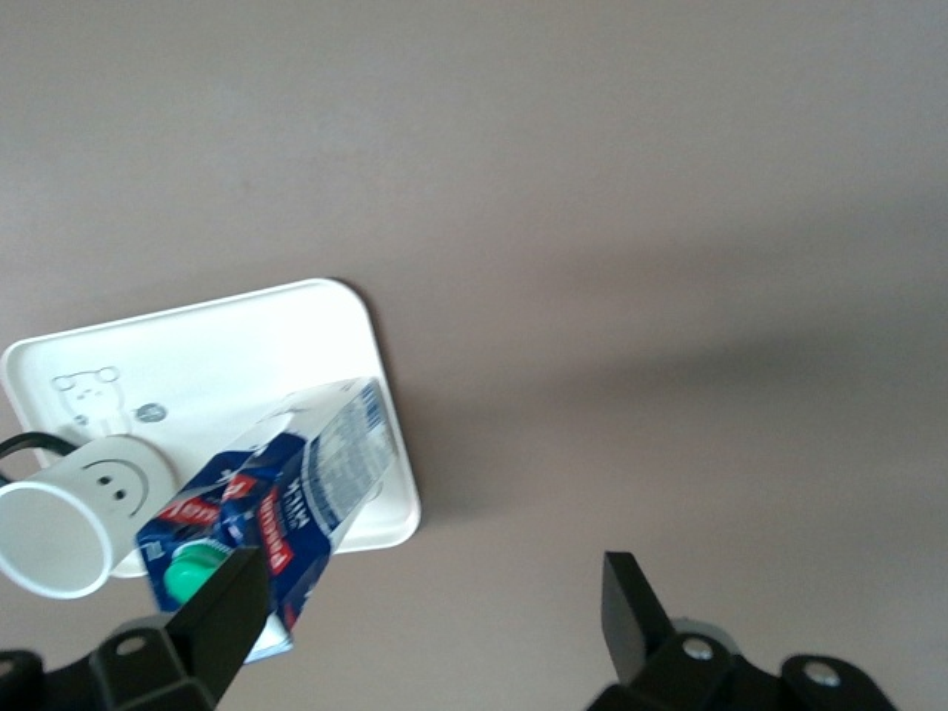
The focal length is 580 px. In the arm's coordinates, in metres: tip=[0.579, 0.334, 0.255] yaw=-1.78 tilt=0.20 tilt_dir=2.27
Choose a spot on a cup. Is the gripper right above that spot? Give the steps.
Cup: pixel (48, 533)
Where the gripper would land: (503, 344)
Offset right in the image: about -0.343 m
Offset up in the image: about -0.142 m
Image right, in the arm's axes = (cos(yaw), sin(yaw)) = (cos(-1.78), sin(-1.78)) = (-0.208, -0.978)
Image up, in the arm's axes = (-sin(yaw), cos(yaw)) = (0.978, -0.208)
Move = offset right * image right + offset up * image up = -0.343 * (-0.208, -0.978) + (-0.142) * (0.978, -0.208) = (-0.068, 0.365) m
Goal = tip + move = (0.579, 0.334) + (-0.068, 0.365) = (0.511, 0.699) m
Length of the move = sqrt((-0.068)^2 + 0.365^2) = 0.371 m
Lined up (within 0.02 m)? 0.371 >= 0.02, so no
